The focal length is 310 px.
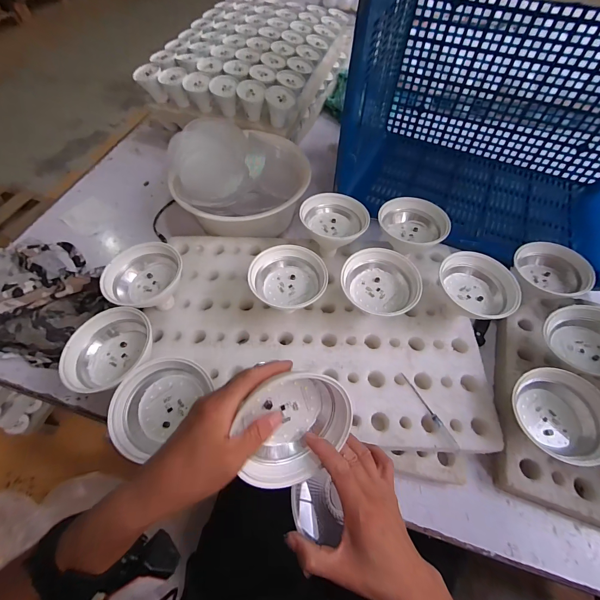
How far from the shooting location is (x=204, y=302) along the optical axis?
53.1 centimetres

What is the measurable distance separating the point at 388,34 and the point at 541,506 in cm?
81.8

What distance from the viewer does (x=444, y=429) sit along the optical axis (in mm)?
416

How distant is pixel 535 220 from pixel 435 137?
340 mm

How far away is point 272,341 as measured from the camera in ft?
1.60

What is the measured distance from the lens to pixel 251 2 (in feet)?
3.00

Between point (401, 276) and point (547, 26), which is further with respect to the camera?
point (547, 26)

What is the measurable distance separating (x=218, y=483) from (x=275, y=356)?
0.25 meters

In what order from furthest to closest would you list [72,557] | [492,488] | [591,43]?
[591,43]
[492,488]
[72,557]

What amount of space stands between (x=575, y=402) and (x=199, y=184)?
2.123ft

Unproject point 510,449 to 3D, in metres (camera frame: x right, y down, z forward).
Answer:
(0.298, 0.212, 0.441)

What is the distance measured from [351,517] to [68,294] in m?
0.52

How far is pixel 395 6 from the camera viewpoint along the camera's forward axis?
0.57 meters

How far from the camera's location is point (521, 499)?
426mm

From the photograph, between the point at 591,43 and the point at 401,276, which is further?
the point at 591,43

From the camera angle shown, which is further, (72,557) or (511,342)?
(511,342)

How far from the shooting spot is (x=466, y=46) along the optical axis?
68.2 cm

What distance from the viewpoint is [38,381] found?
20.43 inches

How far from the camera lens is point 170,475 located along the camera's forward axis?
22.6 cm

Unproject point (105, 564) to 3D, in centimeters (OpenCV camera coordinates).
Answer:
(-14.6, 19.8, 23.3)

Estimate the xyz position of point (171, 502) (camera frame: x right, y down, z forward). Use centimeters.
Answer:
(-9.0, 14.2, 21.9)

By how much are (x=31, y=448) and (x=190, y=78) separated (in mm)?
1293

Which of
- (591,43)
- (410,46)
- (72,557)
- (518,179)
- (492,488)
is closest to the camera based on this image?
(72,557)
